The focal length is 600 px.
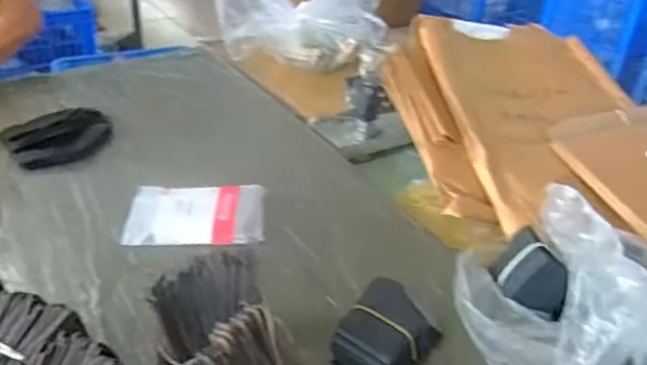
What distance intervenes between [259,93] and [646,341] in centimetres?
75.9

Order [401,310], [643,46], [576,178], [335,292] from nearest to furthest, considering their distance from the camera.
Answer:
[401,310] < [335,292] < [576,178] < [643,46]

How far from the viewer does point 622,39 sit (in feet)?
7.898

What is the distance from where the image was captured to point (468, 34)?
103.5 cm

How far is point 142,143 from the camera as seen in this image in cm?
95.3

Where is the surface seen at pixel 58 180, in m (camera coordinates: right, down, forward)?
(-0.387, -0.002, 0.869)

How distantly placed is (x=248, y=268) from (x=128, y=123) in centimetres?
53.7

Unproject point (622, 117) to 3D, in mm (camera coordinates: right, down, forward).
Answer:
(475, -104, 978)

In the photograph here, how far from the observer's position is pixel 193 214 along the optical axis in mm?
787

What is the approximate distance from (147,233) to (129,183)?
5.03 inches

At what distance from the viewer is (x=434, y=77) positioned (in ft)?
3.045

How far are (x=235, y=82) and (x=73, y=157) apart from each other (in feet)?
1.138

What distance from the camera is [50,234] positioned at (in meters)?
0.766

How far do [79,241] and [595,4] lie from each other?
239.3 centimetres

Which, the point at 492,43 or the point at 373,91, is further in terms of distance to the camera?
the point at 492,43

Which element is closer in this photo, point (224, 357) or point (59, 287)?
point (224, 357)

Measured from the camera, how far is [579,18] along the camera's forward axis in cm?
259.2

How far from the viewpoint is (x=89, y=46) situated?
7.448 ft

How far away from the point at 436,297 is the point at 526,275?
0.344 feet

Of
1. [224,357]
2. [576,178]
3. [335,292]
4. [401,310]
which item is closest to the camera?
[224,357]

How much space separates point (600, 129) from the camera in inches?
37.52

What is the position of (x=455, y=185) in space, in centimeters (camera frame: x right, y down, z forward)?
(18.0, 0.3, 83.7)

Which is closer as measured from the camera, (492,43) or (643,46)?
(492,43)
